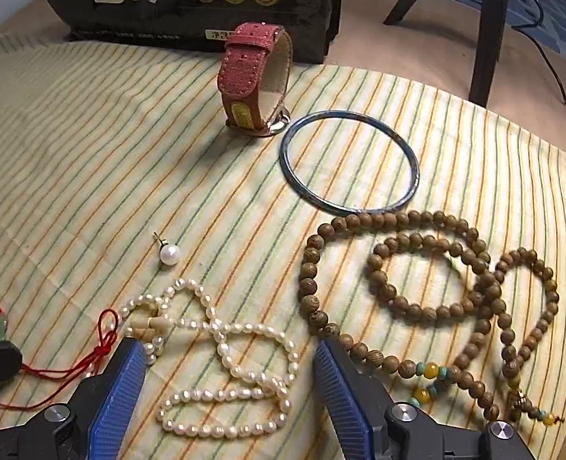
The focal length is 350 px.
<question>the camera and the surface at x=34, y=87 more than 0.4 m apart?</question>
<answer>No</answer>
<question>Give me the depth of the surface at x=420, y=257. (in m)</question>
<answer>0.143 m</answer>
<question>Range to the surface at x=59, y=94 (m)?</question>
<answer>0.196 m</answer>
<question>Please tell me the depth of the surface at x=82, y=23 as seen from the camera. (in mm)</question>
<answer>220 mm</answer>
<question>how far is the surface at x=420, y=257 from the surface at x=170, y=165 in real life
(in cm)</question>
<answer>12.4 cm</answer>
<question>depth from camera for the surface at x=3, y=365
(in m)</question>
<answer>0.095 m</answer>
